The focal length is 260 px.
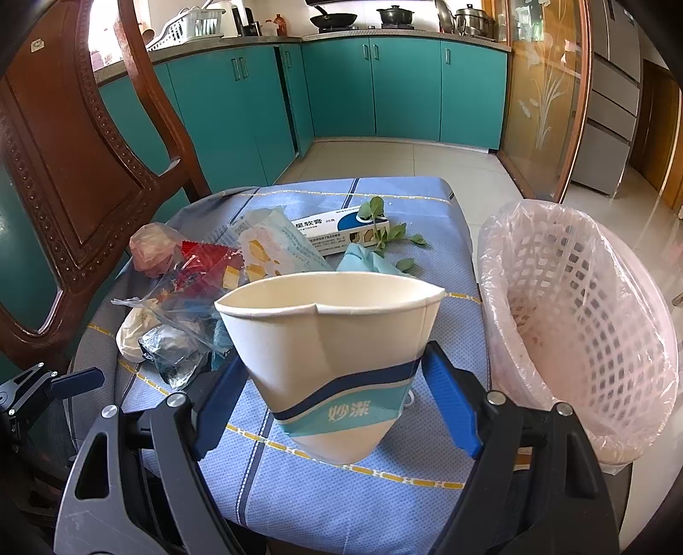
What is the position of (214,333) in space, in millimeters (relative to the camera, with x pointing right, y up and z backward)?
(-101, -46, -195)

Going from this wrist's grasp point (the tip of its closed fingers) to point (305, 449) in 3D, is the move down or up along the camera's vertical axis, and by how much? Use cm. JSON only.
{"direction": "down", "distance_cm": 4.6}

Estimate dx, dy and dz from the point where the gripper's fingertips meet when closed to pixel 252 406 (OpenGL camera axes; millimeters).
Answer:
(-67, -63, -47)

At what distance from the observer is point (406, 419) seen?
156mm

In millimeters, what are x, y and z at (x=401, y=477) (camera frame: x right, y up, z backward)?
(41, -128, -127)

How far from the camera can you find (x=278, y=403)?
97 millimetres

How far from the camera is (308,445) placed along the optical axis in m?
0.10

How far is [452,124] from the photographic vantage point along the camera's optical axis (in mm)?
1342

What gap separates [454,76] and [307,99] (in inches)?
36.52

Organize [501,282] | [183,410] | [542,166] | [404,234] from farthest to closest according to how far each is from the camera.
[542,166]
[404,234]
[501,282]
[183,410]

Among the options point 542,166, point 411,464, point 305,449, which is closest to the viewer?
point 305,449

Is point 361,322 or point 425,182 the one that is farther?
point 425,182

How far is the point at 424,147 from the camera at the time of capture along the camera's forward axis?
1476 mm

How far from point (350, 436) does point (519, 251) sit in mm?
248

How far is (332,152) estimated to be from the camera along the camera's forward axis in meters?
1.51

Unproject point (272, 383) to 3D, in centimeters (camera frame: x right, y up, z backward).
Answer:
(-2.5, -4.1, -9.3)

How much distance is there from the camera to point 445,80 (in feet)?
3.73

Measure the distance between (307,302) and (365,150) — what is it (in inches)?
62.70

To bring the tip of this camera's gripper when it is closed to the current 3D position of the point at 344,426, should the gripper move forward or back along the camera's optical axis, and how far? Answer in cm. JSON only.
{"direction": "back", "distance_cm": 2.8}

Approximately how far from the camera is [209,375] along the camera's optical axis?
8.5 cm

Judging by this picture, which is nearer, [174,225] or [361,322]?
[361,322]

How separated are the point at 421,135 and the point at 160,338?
1749 millimetres

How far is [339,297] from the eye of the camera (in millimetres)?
117

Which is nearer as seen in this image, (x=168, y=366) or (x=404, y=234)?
(x=168, y=366)

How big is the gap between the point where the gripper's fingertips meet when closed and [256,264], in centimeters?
9.3

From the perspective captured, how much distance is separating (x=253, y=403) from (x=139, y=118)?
701mm

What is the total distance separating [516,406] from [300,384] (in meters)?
0.08
